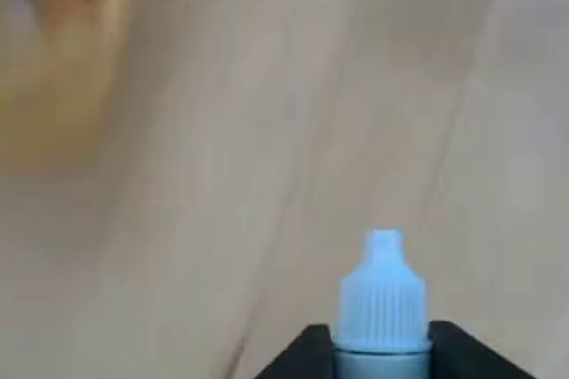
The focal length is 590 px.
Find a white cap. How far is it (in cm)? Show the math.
Location: (383, 323)
Opposite edges: (342, 306), (425, 306)
Size in pixels = 425 - 342 = 83 px
Actual size ≈ 1.4 cm
Depth = focal length · actual size / size in pixels = 590 · 1.4 / 83 = 10.0 cm
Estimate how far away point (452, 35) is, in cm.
20.4
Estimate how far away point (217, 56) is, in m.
0.188
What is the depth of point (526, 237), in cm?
19.3
